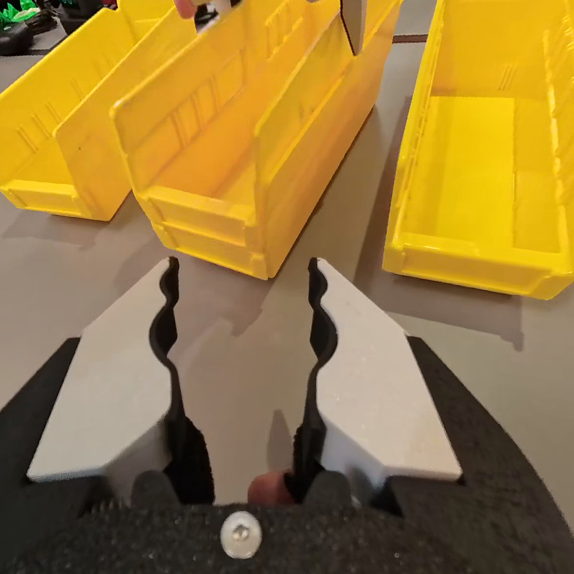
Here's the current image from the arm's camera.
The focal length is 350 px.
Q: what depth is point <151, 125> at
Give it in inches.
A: ~8.5 inches.
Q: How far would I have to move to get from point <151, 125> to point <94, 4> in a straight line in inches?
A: ~24.9 inches.
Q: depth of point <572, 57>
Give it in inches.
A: ~11.0 inches.
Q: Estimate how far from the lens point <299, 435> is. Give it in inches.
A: ~8.3 inches.
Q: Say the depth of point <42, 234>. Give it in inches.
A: ~13.2 inches.
